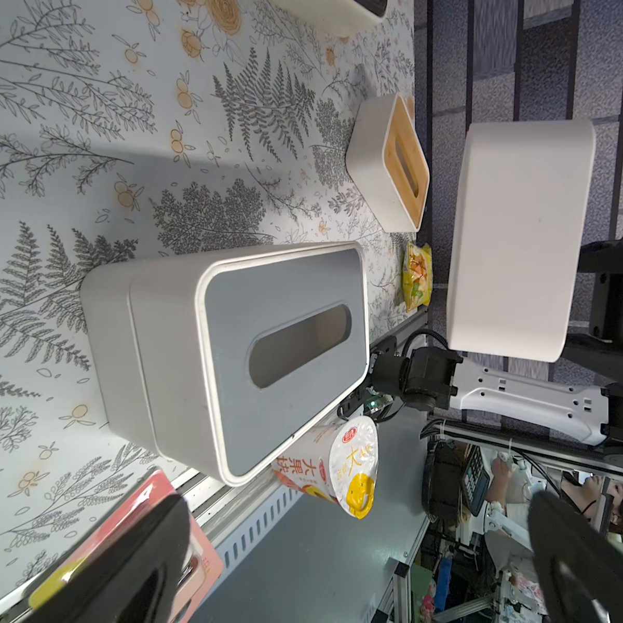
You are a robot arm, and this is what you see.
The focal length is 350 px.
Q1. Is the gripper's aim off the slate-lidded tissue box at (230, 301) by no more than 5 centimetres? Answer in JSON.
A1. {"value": false}

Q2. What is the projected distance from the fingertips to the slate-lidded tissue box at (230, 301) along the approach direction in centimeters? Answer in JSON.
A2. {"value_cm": 10.8}

